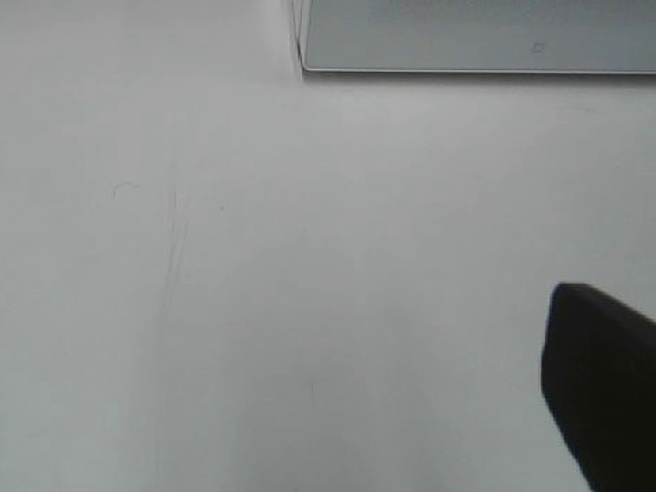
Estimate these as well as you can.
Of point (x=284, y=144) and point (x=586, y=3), point (x=284, y=144) is lower.
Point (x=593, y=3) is 2.8 inches above the table.
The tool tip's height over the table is 9.6 inches.
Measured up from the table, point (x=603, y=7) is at 2.7 inches.
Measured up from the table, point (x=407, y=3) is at 2.9 inches.
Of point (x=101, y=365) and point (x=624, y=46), point (x=624, y=46) is higher.
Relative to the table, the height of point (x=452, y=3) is 2.8 inches.
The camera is 14.0 inches above the table.
